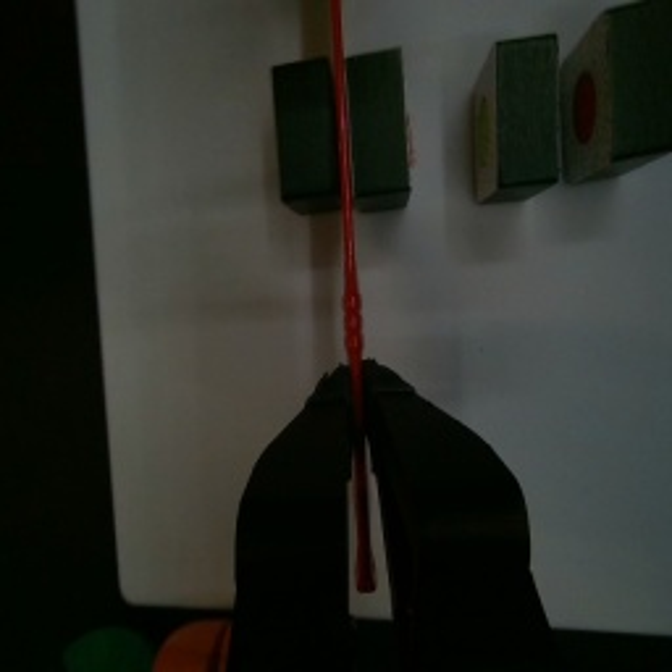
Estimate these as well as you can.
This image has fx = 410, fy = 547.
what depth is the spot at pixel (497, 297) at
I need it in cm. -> approx. 16.3 cm
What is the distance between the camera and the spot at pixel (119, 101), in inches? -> approx. 6.9 in
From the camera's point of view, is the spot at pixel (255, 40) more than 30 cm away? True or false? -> false
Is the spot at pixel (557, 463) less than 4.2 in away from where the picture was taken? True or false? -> false
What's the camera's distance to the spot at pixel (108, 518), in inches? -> approx. 7.7 in
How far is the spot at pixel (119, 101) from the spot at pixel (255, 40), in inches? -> approx. 2.5 in
